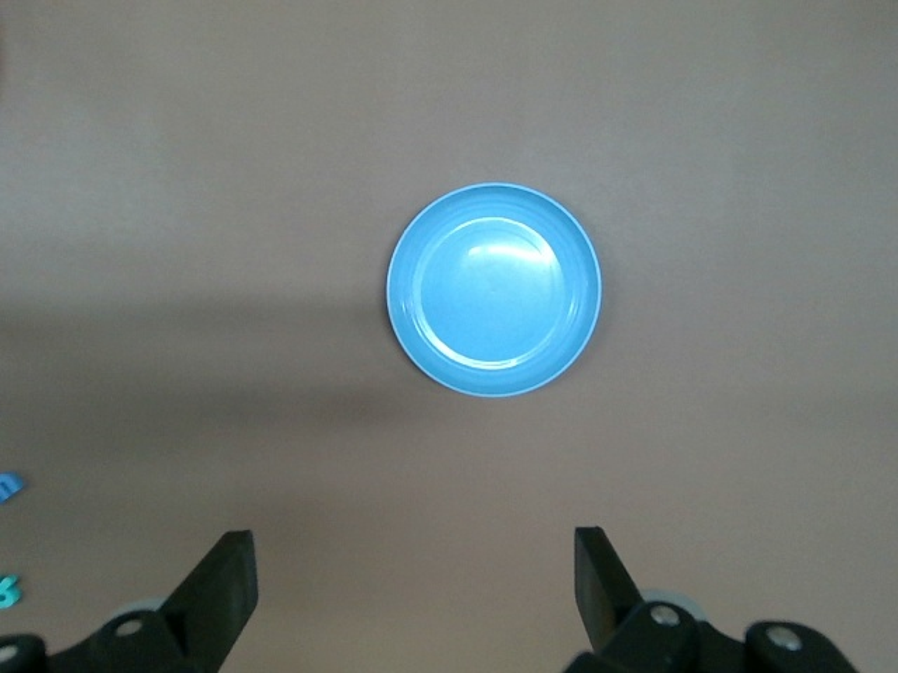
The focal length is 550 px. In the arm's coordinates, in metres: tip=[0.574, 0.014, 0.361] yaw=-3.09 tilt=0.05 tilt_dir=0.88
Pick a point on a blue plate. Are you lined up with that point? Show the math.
Blue plate: at (494, 292)
Where the gripper would land: (450, 342)
Error right in the picture ≈ 0.043 m
Error up in the picture ≈ 0.048 m
Picture right, in the arm's axes = (cos(yaw), sin(yaw)) = (cos(-3.09), sin(-3.09)) = (-0.999, -0.052)
Picture up, in the arm's axes = (-sin(yaw), cos(yaw)) = (0.052, -0.999)
Move = error right × picture right + error up × picture up = 0.043 × (-0.999, -0.052) + 0.048 × (0.052, -0.999) = (-0.040, -0.050) m
Goal = tip + move = (0.574, 0.014) + (-0.040, -0.050) = (0.534, -0.036) m
Distance to move = √((-0.040)² + (-0.050)²) = 0.064 m
Lined up (within 0.02 m)? 0.064 ≥ 0.02, so no
